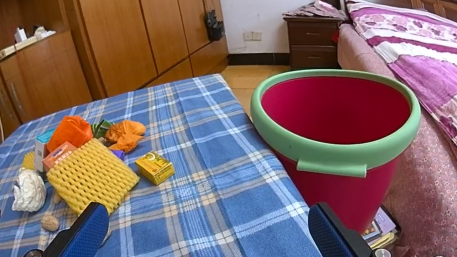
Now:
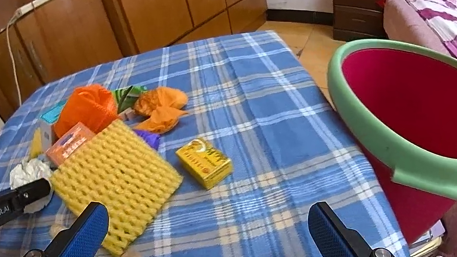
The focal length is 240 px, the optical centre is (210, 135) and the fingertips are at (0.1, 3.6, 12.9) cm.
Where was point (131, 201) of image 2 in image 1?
[103, 190]
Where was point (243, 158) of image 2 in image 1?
[182, 164]
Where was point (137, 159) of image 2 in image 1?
[108, 163]
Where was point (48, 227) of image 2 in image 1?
[39, 220]
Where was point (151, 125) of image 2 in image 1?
[118, 146]
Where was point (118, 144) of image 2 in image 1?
[95, 153]
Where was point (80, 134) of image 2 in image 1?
[67, 148]
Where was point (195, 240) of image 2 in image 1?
[148, 215]
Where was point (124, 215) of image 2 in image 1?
[98, 199]
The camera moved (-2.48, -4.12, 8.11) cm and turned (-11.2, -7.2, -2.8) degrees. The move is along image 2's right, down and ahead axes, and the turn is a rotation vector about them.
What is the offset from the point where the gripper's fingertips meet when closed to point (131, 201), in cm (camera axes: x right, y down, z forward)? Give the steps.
Same point in image 1: (103, 190)
Lens distortion: large, but it has little effect on this depth
With the camera's turn undone = (103, 190) rotated by (11.2, 7.2, 2.8) degrees = (138, 137)
Disparity in y = 137 - 201 = -64 px
Pixels from centre = 137 - 135 = 2 px
Depth = (focal length · move down - pixels from centre · move ahead) / disparity = (240 · (-4.12) - 2 · 8.11) / (-64) = (-988.8 - 16.22) / (-64) = -1005.02 / (-64) = 15.7 cm
Right of the camera ≈ -5.6 cm
Down from the camera ≈ 4.7 cm
From the fingertips = (right, down, depth) - fingertips = (-5.6, 4.7, 15.7) - (0.1, 3.6, 12.9) = (-5.7, 1.1, 2.8) cm
Would closing now pinch that exact spot? no
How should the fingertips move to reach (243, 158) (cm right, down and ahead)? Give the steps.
Same point in image 1: (182, 164)
Lens distortion: small
With the camera's turn undone = (182, 164) rotated by (11.2, 7.2, 2.8) degrees = (212, 116)
Disparity in y = 116 - 158 = -42 px
Pixels from centre = 116 - 135 = -19 px
Depth = (focal length · move down - pixels from centre · move ahead) / disparity = (240 · (-4.12) - (-19) · 8.11) / (-42) = (-988.8 - (-154.09)) / (-42) = -834.71 / (-42) = 19.9 cm
Right of the camera = (x - centre x) · depth / focal length = (243 - 210) · 19.9 / 240 = 2.7 cm
Down from the camera = (y - centre y) · depth / focal length = (158 - 135) · 19.9 / 240 = 1.9 cm
From the fingertips = (right, down, depth) - fingertips = (2.7, 1.9, 19.9) - (0.1, 3.6, 12.9) = (2.6, -1.7, 7.0) cm
Would closing now pinch that exact spot? no
